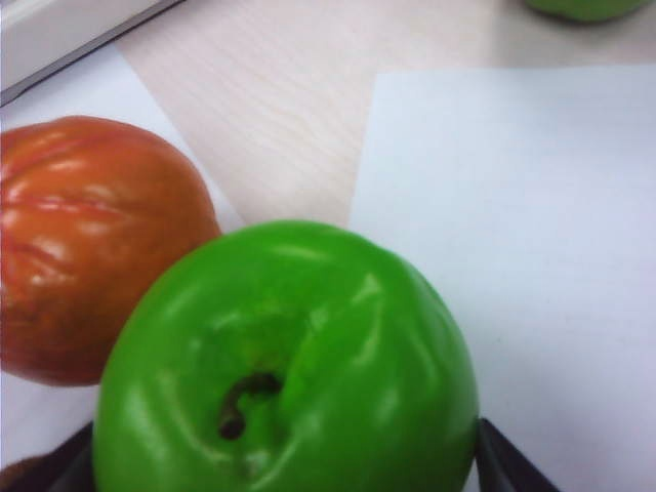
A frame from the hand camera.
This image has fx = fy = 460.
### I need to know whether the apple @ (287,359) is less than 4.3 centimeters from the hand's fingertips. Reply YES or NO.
YES

